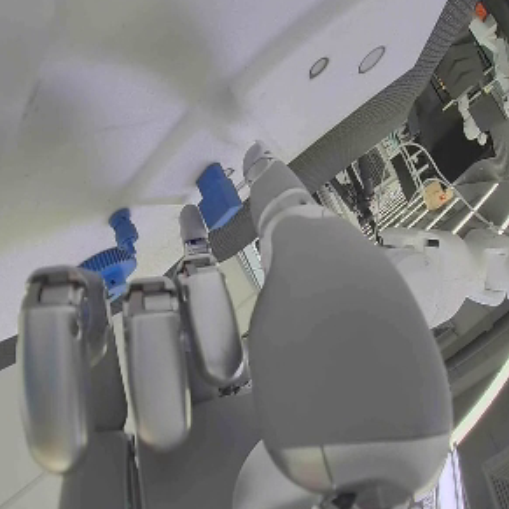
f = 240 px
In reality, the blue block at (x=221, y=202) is 0.9 in wide.
